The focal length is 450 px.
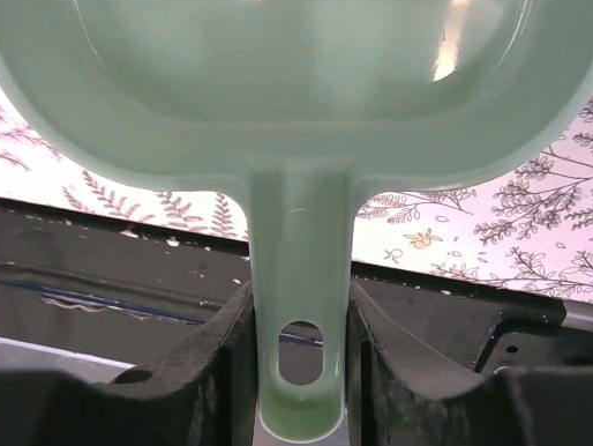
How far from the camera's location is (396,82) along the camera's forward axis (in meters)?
0.12

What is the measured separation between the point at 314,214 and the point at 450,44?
0.06 m

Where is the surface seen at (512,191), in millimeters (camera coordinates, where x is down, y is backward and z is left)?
(-15, -210, -102)

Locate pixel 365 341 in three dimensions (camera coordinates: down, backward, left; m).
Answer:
(0.026, -0.100, -0.015)

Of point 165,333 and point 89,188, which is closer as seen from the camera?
point 89,188

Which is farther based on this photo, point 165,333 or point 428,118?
point 165,333

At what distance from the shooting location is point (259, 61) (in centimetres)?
12.0

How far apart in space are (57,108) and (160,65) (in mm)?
29

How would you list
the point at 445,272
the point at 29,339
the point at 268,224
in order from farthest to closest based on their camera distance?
the point at 29,339
the point at 445,272
the point at 268,224

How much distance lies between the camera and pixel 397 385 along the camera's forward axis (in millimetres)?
68

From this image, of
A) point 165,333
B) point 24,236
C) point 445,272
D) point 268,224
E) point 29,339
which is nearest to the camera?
point 268,224

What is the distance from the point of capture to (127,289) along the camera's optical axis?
0.29 metres

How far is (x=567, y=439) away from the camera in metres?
0.03

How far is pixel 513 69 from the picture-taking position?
4.50 inches

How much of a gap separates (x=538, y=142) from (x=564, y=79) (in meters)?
0.01

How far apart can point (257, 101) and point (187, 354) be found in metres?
0.07

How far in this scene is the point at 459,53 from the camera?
4.65 inches

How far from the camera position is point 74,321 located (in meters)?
0.31

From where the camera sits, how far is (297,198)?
0.11m

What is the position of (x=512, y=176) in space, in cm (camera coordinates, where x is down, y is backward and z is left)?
(-2.2, -20.7, -10.0)

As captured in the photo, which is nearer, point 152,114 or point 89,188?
point 152,114

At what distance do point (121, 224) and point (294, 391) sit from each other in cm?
17.3

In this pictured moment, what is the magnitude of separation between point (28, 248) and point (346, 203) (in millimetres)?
249
